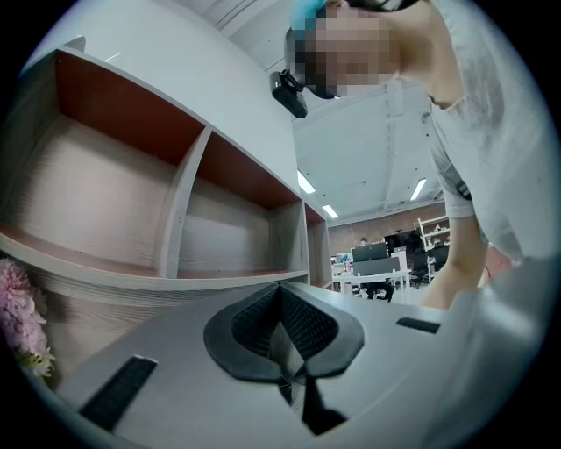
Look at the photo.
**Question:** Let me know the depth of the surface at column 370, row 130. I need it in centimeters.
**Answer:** 159.4cm

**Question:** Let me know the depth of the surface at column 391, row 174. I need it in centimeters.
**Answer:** 229.6cm

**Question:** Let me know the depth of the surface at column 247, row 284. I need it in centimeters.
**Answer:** 16.4cm

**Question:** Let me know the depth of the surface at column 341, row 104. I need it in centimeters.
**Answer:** 129.5cm

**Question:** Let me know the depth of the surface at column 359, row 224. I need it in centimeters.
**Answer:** 425.0cm

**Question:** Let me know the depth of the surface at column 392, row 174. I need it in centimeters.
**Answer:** 226.2cm

